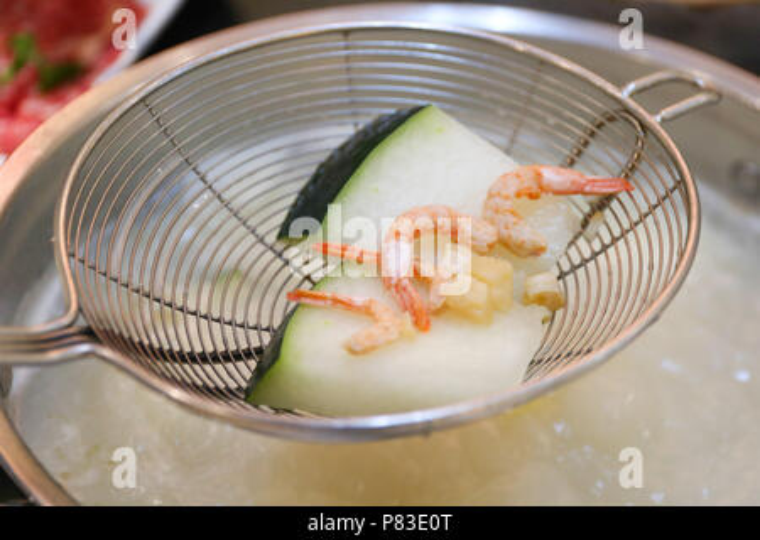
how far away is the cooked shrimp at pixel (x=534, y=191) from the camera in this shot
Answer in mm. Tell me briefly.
That's 294 millimeters.
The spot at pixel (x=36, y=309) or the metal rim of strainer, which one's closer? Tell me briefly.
The metal rim of strainer is closer.
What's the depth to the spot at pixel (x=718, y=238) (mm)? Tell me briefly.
Close to 355 millimeters.
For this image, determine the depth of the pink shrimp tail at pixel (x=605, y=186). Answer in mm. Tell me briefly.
Approximately 295 millimeters.
